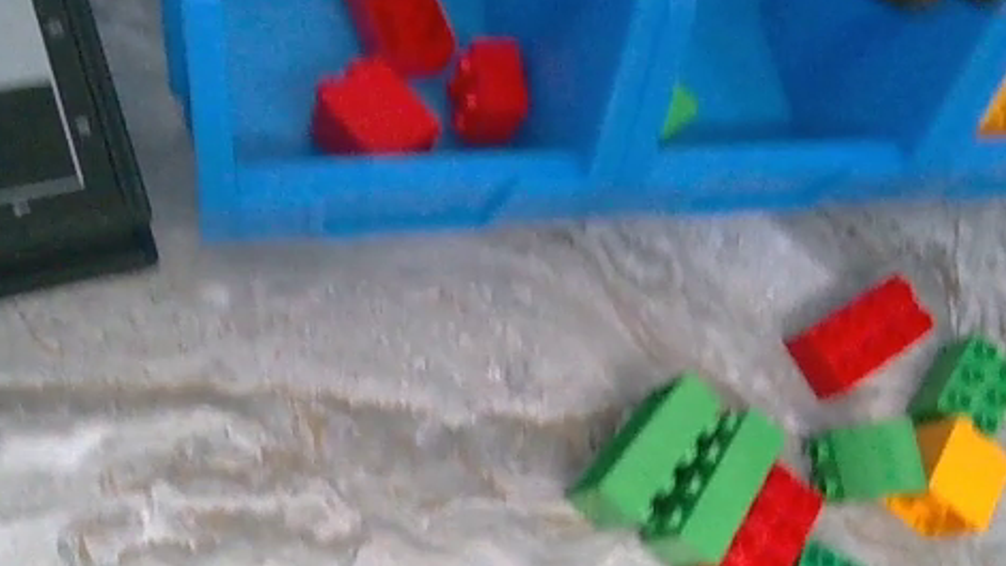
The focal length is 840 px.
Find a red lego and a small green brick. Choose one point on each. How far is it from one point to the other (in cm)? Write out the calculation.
Red lego: at (883, 321), depth ≈ 37.7 cm
Small green brick: at (972, 383), depth ≈ 37.9 cm
Gap across the image ≈ 5.1 cm
Depth gap = 37.9 − 37.7 = 0.2 cm
Total distance = √(gap across the image² + depth gap²) = √(5.1² + 0.2²) = 5.1 cm
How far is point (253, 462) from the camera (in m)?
0.31
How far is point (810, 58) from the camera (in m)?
0.40
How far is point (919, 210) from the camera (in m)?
0.42
